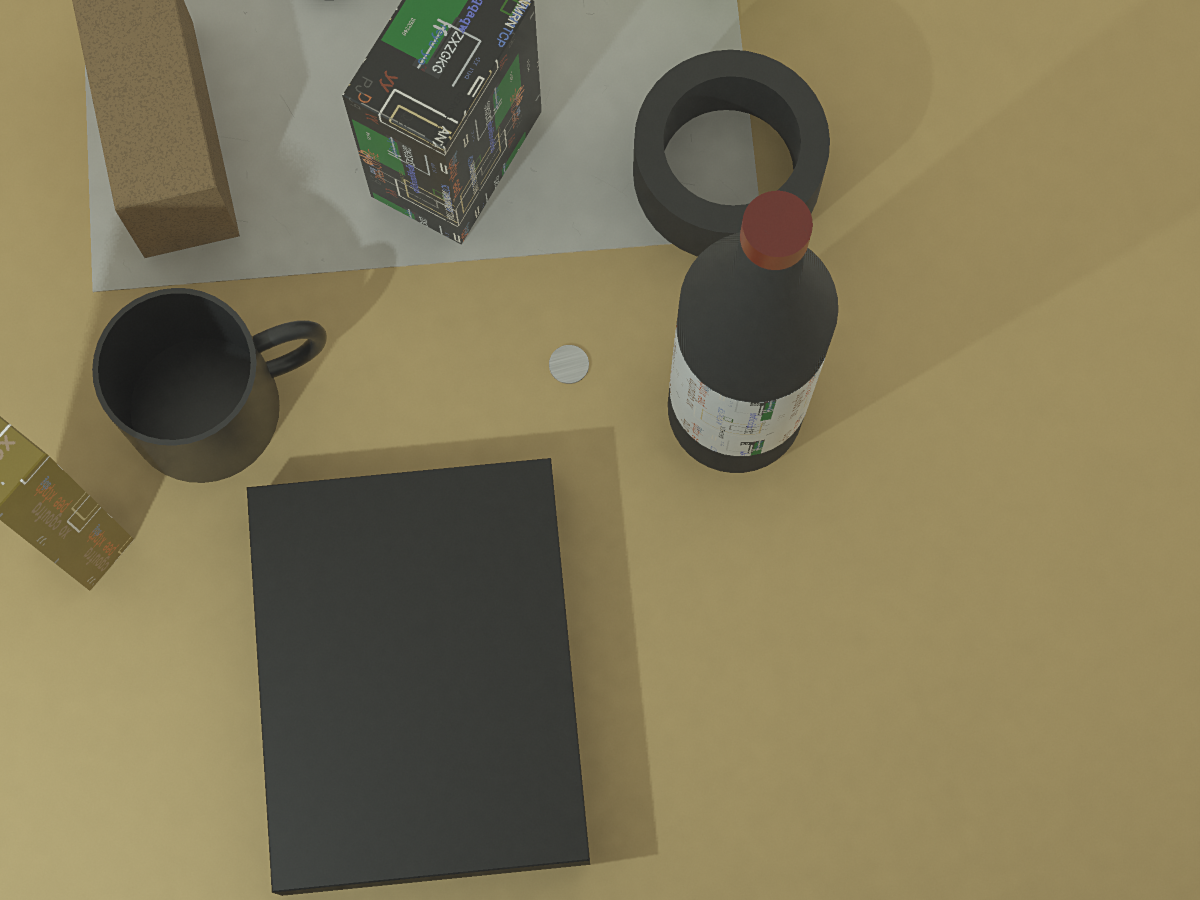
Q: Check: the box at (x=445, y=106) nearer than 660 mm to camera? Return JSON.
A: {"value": false}
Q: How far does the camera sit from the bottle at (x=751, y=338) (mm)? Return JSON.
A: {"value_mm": 1015}
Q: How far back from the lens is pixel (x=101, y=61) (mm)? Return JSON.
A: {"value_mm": 1192}
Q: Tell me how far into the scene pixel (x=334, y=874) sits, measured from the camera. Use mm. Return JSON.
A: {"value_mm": 1130}
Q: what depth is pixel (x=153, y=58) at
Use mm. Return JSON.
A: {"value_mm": 1192}
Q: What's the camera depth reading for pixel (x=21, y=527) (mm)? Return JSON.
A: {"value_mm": 1053}
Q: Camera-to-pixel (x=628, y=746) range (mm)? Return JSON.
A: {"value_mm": 1184}
